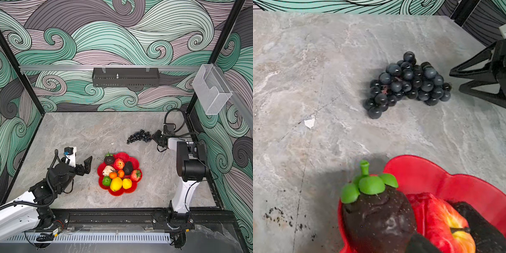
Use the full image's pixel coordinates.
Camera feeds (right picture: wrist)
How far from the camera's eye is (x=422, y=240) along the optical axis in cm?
10.2

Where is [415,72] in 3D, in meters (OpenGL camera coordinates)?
(0.054, 0.086, -0.486)

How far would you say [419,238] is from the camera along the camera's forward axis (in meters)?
0.104

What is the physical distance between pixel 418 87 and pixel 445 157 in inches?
4.35

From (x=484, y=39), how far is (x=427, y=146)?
0.539 meters

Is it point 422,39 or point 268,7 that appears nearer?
point 268,7

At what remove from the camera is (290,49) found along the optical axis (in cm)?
46.2

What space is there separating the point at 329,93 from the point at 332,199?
175 mm

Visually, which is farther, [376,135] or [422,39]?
[422,39]

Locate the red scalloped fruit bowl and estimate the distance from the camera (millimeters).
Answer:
(435,175), 352 millimeters

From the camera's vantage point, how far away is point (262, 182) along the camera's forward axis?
284mm

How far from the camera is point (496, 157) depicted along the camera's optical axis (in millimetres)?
502

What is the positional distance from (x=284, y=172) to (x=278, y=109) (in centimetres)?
9.8

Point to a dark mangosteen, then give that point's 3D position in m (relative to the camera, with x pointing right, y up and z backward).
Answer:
(379, 223), at (-0.003, -0.072, -0.233)

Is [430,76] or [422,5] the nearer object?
[430,76]

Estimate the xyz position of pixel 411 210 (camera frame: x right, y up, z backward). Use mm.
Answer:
(22, -66, -259)

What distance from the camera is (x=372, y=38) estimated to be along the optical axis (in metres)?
0.610

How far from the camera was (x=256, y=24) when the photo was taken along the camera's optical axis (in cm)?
46.7

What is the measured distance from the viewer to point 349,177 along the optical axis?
348mm
